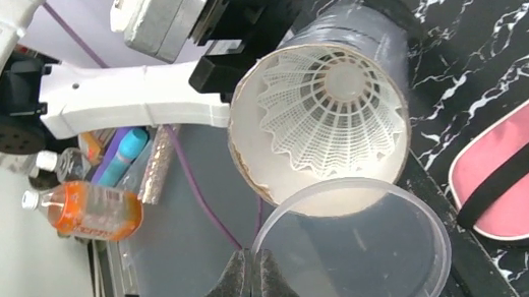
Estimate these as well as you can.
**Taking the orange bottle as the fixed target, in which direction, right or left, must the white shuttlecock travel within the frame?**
left

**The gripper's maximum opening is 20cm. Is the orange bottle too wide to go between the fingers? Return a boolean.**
false

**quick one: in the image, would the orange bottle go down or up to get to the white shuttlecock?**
up

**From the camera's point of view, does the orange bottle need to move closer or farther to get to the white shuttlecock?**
closer

